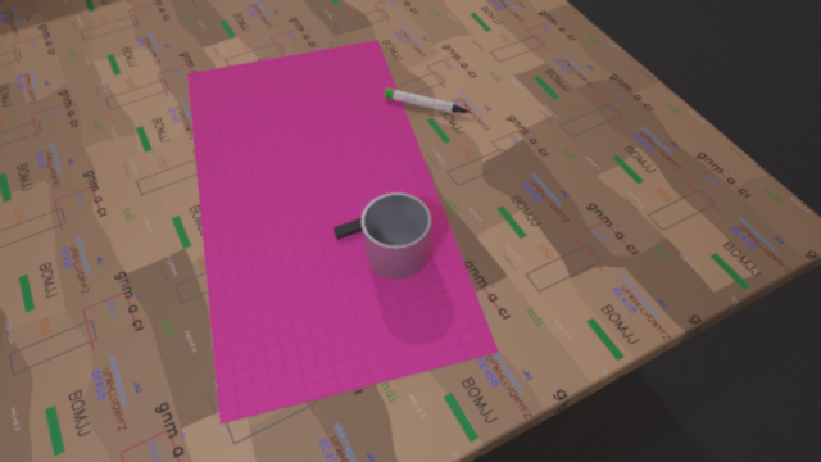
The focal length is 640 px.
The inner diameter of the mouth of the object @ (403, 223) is 63 millimetres.
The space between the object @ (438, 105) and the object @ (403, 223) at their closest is 184 millimetres.
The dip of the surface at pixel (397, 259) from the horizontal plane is 89 deg.
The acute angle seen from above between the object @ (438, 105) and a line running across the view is 19 deg.
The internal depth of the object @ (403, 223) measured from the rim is 48 millimetres.
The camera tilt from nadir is 37 deg.
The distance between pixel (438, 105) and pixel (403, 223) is 189 millimetres.
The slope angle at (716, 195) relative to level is 0 deg.
